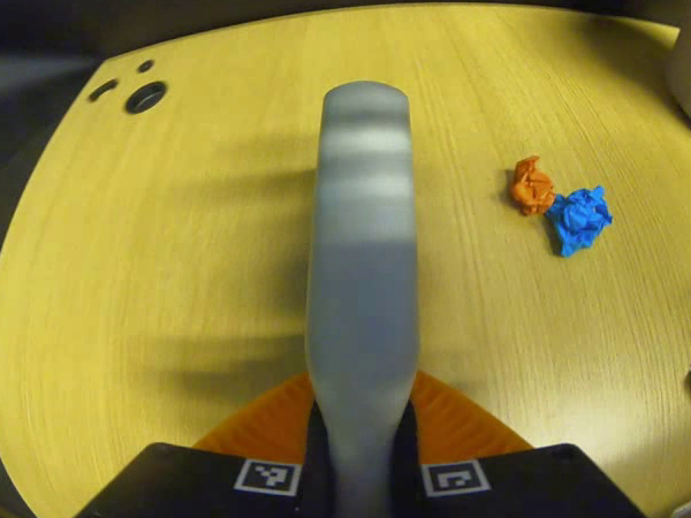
Input: Estimate the distance that separates the small grey broom located at (x=359, y=230) and the orange paper ball located at (x=532, y=187). (in cm) Roughly is fine.
Output: ~15 centimeters
Input: Is the distance from the camera to the blue paper ball located at (x=579, y=220) greater than the distance to the small grey broom located at (x=359, y=230)? (Y/N)
Output: Y
Input: distance from camera to the yellow wooden table located at (x=173, y=267)? (in cm) Roughly is fine.
Output: ~23 centimeters
Input: what depth is the surface at (x=302, y=284) at
(in cm) Roughly is fine.
Output: ~22 centimeters
Input: Distance of the orange paper ball located at (x=532, y=187) from the lens? (in cm) Roughly is fine.
Output: ~21 centimeters
Input: Can you see whether the surface at (x=555, y=376) or the surface at (x=331, y=170) is farther from the camera?
Output: The surface at (x=555, y=376)
